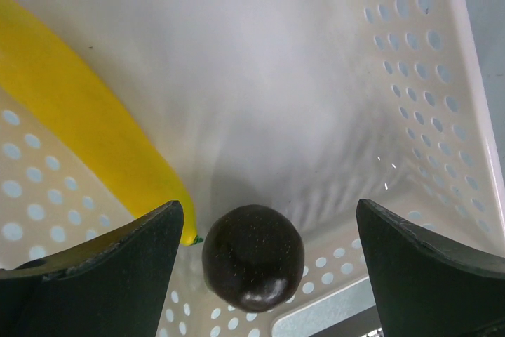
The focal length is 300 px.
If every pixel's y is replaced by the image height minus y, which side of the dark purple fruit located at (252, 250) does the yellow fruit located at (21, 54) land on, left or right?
Left
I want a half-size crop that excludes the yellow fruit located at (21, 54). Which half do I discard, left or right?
Left
